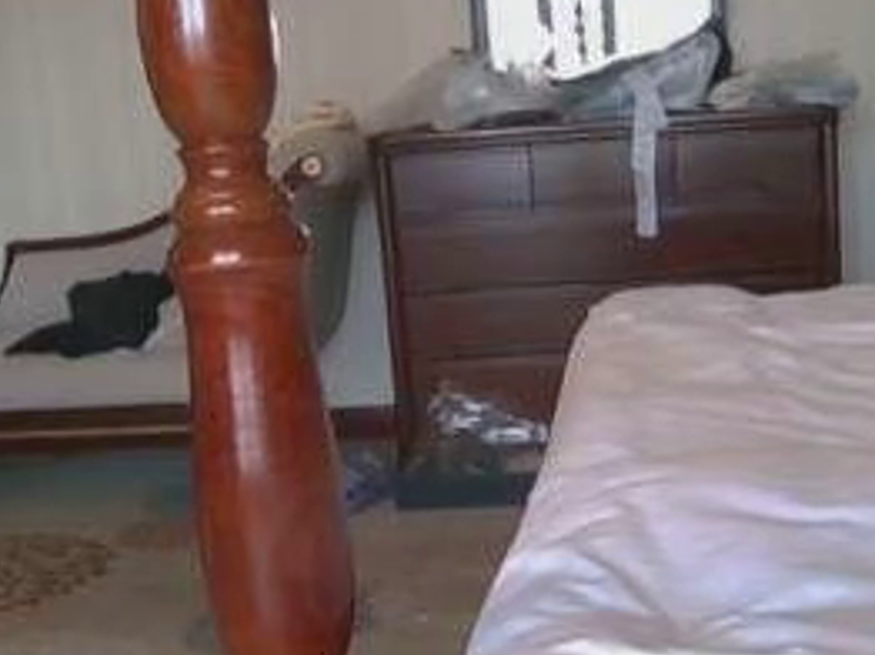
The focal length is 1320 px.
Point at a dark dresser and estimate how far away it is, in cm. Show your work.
Pixel: (509, 232)
Edges: (388, 295), (837, 254)
Span in pixels = √((837 - 388)² + (295 - 254)²) = 451 px
Actual span ≈ 115.1 cm
Distance = focal length · actual span / span in pixels = 1320 · 115.1 / 451 = 336.9 cm
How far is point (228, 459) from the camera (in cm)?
81.7
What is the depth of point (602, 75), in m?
3.329
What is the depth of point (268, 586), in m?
0.832
